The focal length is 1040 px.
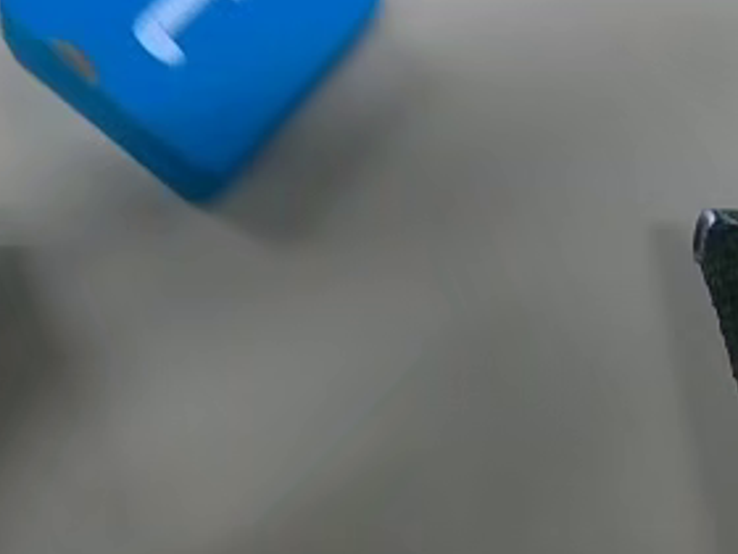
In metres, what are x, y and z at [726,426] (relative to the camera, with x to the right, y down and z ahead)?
(0.035, 0.015, 0.112)

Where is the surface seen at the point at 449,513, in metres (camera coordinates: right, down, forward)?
(0.007, 0.022, 0.102)

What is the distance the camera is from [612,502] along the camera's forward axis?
0.347 feet

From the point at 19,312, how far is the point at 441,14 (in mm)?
58

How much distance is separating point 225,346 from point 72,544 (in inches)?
0.91

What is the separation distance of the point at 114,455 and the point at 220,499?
0.035 feet

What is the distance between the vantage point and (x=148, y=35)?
10.1 cm

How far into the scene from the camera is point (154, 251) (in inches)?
4.13

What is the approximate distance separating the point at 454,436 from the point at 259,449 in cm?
1.9

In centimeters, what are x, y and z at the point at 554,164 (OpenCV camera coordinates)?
(2.0, -1.2, 11.7)

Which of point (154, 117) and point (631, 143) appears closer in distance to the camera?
point (154, 117)

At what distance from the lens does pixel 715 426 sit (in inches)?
4.38

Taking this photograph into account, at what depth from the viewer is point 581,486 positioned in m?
0.106

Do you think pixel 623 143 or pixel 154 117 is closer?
pixel 154 117

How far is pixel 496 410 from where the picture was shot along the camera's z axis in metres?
0.107

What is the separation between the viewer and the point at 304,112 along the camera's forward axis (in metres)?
0.113

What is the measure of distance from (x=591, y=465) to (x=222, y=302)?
39 mm

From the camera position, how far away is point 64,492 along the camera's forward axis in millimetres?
96

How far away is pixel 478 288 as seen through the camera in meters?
0.110

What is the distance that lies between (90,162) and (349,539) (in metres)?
0.045
